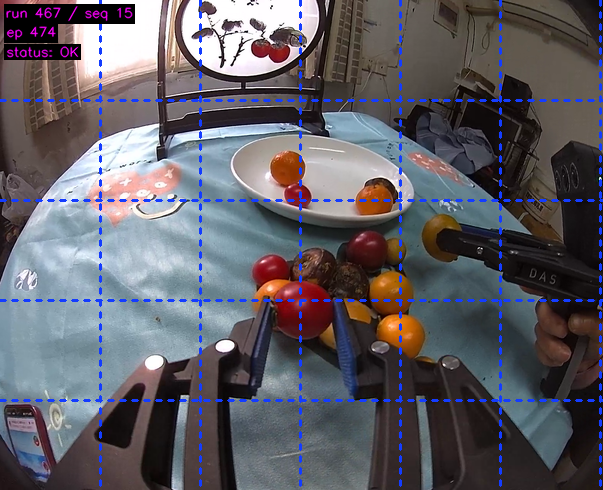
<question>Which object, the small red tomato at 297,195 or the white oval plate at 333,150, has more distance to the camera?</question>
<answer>the white oval plate</answer>
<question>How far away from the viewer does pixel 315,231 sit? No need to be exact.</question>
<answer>about 10 in</answer>
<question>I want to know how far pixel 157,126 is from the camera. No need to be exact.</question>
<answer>about 20 in</answer>
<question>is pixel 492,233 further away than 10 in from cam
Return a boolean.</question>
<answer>false</answer>
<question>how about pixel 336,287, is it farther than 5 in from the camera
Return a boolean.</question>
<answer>true</answer>
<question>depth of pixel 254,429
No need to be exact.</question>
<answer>about 4 in</answer>
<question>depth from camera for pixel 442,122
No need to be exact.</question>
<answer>about 39 in</answer>
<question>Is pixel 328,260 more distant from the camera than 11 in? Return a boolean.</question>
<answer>false</answer>
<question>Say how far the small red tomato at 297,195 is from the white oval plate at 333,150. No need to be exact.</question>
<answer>about 8 in</answer>
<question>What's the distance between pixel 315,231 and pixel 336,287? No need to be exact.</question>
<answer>about 3 in</answer>
